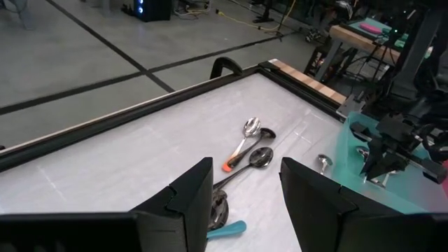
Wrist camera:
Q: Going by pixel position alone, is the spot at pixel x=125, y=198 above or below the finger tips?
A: below
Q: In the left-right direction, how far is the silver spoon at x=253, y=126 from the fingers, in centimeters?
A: 4.9 to the right
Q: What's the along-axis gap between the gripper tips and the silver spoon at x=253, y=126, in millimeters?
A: 387
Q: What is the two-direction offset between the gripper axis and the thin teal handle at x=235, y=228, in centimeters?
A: 0.3 to the right / 19.3 down
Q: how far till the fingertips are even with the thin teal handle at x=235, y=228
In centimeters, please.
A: 16.1
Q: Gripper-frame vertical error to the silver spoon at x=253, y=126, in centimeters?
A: 11.6 down
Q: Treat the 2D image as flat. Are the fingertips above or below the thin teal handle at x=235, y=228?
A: above
